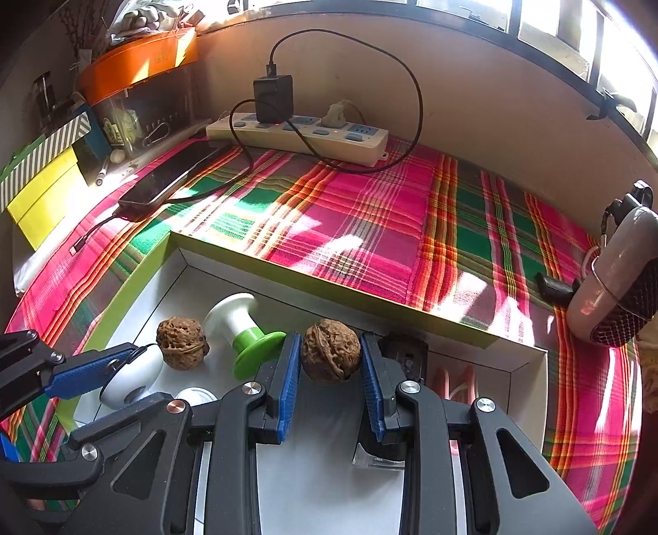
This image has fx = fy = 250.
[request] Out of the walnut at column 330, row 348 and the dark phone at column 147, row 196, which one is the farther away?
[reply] the dark phone
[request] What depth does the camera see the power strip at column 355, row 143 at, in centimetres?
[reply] 24.8 cm
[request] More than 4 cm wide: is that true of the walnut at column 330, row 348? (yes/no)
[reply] no
